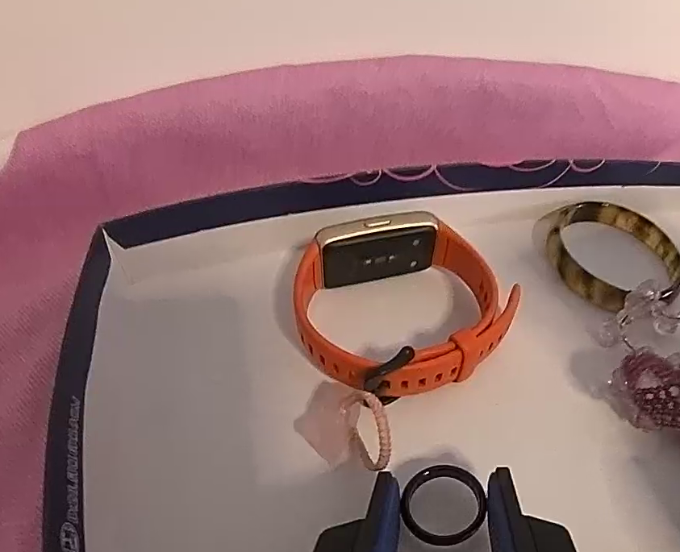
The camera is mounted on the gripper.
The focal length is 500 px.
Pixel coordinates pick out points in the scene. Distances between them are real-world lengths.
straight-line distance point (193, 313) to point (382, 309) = 7 centimetres
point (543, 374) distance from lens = 15 centimetres
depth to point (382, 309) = 17 centimetres
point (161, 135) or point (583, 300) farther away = point (161, 135)
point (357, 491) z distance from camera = 13 centimetres
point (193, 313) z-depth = 17 centimetres
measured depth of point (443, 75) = 24 centimetres
